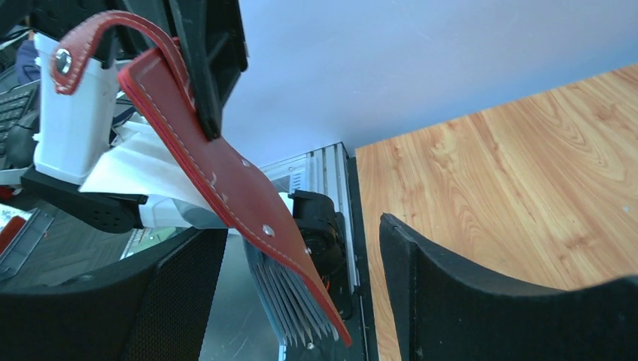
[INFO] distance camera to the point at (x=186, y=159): 4 in
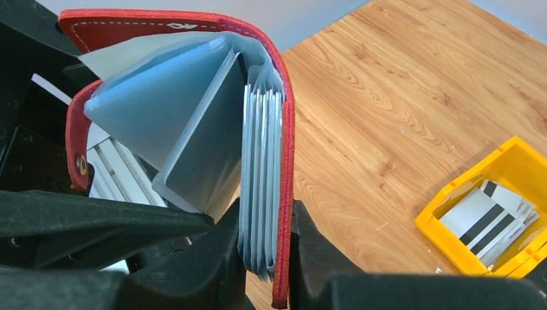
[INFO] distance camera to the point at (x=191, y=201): 6 in
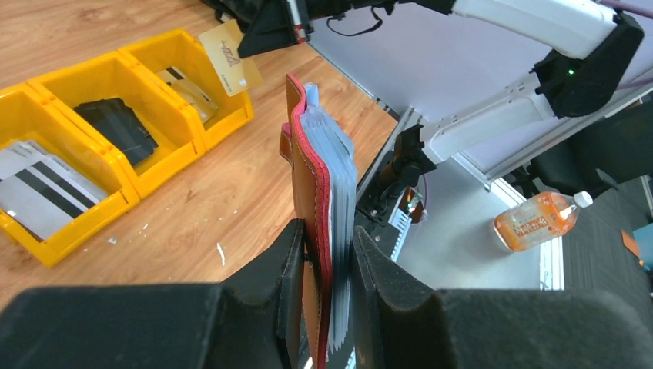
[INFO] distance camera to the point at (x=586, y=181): 84 in
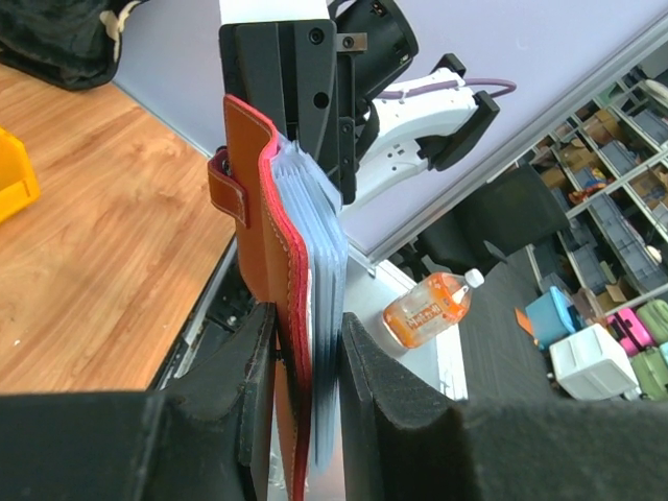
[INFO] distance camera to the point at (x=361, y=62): 12 in
